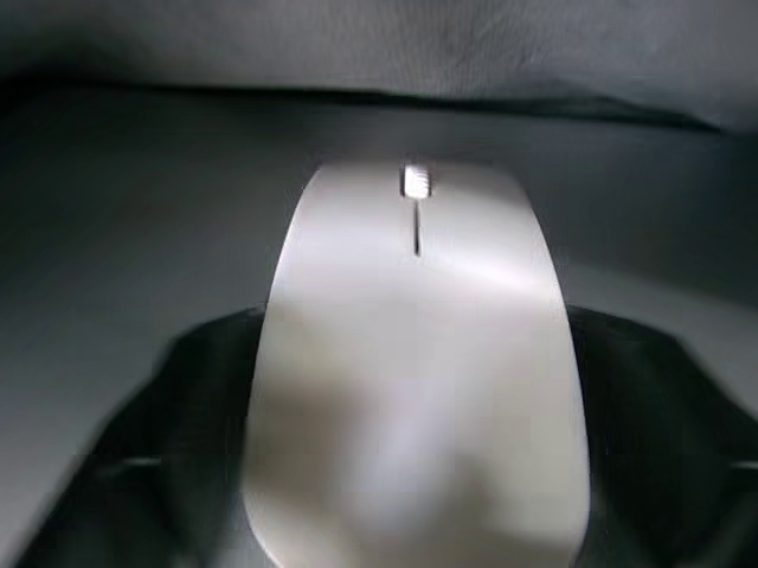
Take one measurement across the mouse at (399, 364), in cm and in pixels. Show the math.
Physical size: about 5.0 cm
Endpoints: (256, 364), (576, 364)
Apparent size = 576 - 256 = 320 px
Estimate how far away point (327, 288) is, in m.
0.079
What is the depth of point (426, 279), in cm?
8.0
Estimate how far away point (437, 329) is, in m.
0.074
